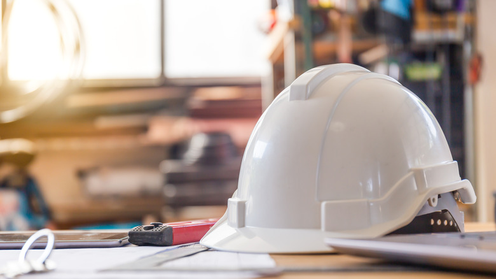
The picture puts the knurled black grip at (151, 236) at a depth of 75.2 cm.
Taking depth into account, the knurled black grip at (151, 236) and the hard hat shell at (336, 165) are 20.0 cm apart.
The picture puts the hard hat shell at (336, 165) at a depth of 67.9 cm.
